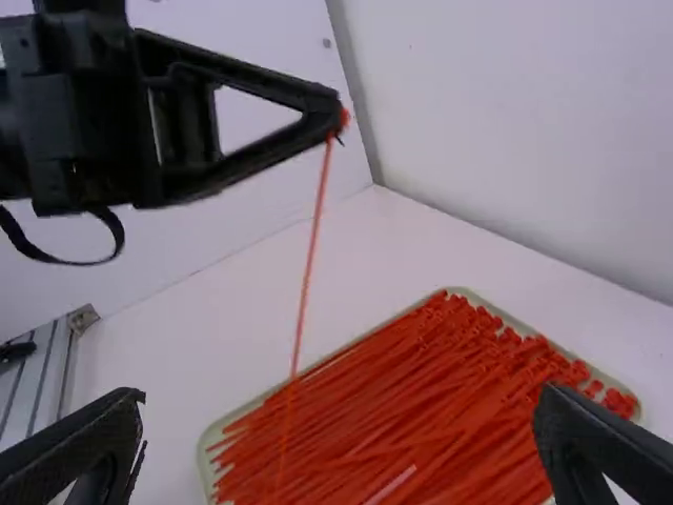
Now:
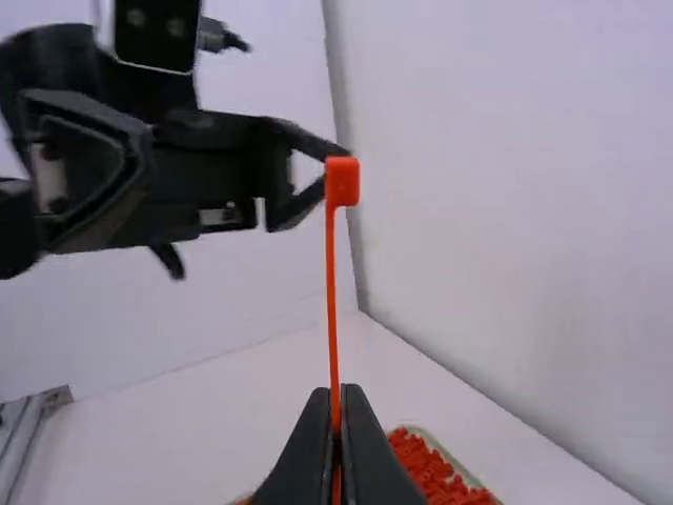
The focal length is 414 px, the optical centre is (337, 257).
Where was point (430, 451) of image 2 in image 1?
[475, 308]
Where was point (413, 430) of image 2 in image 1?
[454, 291]
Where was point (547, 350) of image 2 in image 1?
[599, 182]
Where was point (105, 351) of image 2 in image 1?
[117, 265]
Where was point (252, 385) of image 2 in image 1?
[276, 275]
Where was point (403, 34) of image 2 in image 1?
out of view
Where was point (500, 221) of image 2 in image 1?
[536, 32]
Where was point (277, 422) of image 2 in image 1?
[307, 305]
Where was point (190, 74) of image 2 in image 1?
moved
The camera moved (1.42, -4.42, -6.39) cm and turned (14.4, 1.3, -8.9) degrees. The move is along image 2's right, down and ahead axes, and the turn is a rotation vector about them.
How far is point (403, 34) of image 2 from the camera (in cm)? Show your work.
Match in image 1: out of view, so can't triangulate
Estimated depth ≈ 66.7 cm
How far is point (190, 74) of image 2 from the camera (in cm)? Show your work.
Match in image 1: it moved, so can't triangulate
Estimated depth ≈ 21.6 cm
